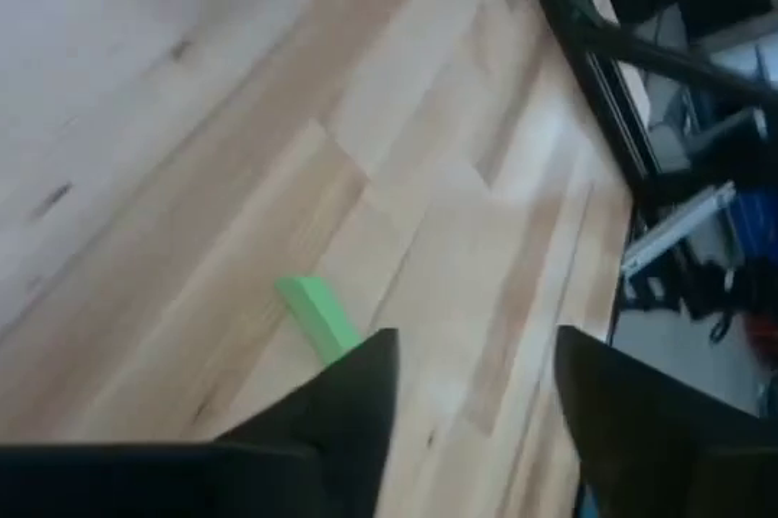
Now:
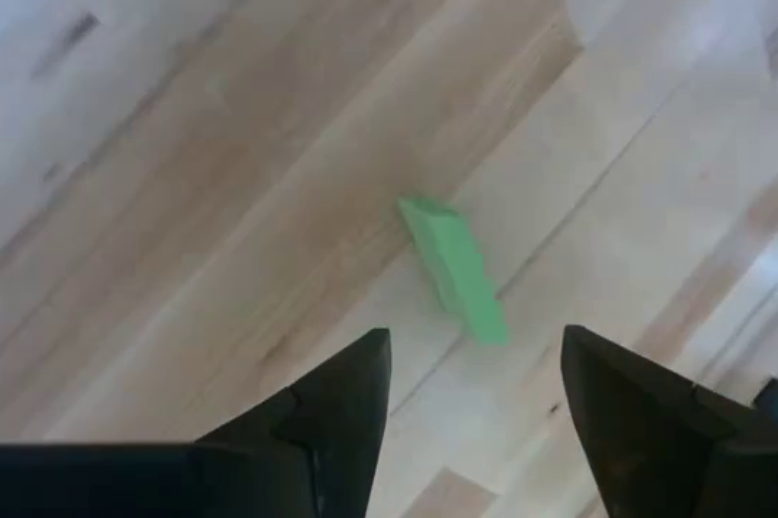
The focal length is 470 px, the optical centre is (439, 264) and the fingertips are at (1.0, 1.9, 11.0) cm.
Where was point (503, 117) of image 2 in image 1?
[331, 224]
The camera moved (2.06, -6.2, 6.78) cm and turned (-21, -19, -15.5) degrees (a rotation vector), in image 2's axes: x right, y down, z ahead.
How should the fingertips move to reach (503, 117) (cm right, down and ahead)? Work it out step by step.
Match in image 1: (331, 224)
Lens distortion: small
Corrected for the turn = (331, 224) rotated by (21, 19, 15.5) degrees = (527, 30)
Parallax in y = 30 - 117 = -87 px
Pixels from centre = 30 - 264 = -234 px
Depth = (focal length * move down - pixels from centre * move ahead) / parallax = (470 * (-6.2) - (-234) * 6.78) / (-87) = (-2914 - (-1586.52)) / (-87) = -1327.48 / (-87) = 15.3 cm
Right of the camera = (x - centre x) * depth / focal length = (503 - 439) * 15.3 / 470 = 2.1 cm
Down from the camera = (y - centre y) * depth / focal length = (117 - 264) * 15.3 / 470 = -4.8 cm
From the fingertips = (right, down, depth) - fingertips = (2.1, -4.8, 15.3) - (1.0, 1.9, 11.0) = (1.1, -6.7, 4.3) cm
If I closed now, would that point be between the fingertips? no
